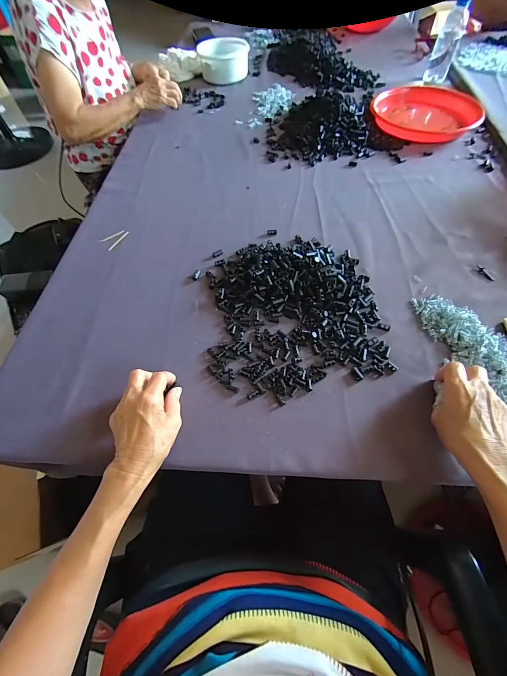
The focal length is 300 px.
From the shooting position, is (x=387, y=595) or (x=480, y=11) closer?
(x=387, y=595)

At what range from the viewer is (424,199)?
0.619m

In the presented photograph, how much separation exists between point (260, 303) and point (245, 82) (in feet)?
3.135

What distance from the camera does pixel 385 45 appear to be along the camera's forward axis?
44.10 inches

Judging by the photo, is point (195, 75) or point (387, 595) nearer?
point (387, 595)

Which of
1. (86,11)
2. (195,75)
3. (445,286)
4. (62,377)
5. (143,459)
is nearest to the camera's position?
(143,459)

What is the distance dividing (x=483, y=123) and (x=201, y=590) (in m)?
1.089

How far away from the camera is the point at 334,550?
1.371 feet

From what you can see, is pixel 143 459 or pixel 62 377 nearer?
pixel 143 459

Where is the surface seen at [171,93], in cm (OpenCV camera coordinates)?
(-23.1, -69.2, 85.7)

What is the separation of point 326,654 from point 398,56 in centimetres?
155.0

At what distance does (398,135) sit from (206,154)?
47.7 cm

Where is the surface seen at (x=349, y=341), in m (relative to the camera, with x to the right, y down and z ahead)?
(0.138, 0.005, 0.434)

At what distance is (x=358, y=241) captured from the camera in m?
0.556

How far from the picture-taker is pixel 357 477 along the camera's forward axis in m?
0.344

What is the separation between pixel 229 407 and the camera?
397mm

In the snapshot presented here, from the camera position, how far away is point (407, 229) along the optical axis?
0.565 meters

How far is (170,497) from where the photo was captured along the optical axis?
1.423 feet

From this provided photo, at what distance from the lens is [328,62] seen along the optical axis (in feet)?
3.118

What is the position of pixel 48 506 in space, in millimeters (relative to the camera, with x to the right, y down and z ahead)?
(-459, 378, 681)

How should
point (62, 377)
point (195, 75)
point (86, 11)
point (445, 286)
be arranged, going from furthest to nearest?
point (195, 75), point (86, 11), point (445, 286), point (62, 377)

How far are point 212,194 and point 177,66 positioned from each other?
73.5 centimetres

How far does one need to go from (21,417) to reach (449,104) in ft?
3.797
